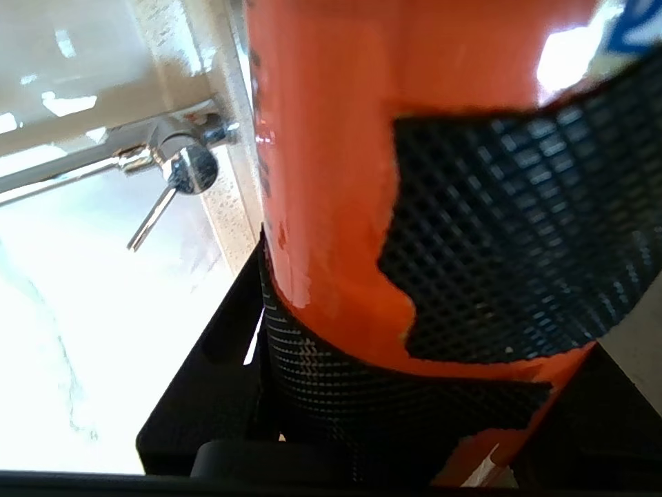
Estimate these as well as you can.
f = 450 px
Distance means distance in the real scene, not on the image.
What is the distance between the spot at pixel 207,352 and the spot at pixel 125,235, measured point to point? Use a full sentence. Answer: The spot at pixel 207,352 and the spot at pixel 125,235 sit about 494 mm from each other.
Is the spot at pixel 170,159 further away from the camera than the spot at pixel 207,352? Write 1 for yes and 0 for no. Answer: 1
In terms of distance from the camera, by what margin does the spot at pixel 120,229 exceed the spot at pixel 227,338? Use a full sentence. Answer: The difference in camera distance, the spot at pixel 120,229 minus the spot at pixel 227,338, is 433 mm.
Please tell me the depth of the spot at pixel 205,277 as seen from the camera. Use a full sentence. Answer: The depth of the spot at pixel 205,277 is 621 mm.
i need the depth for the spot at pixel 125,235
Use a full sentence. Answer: Along the camera's viewing axis, the spot at pixel 125,235 is 532 mm out.
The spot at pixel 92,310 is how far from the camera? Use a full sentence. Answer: From where the picture was taken, the spot at pixel 92,310 is about 570 mm away.
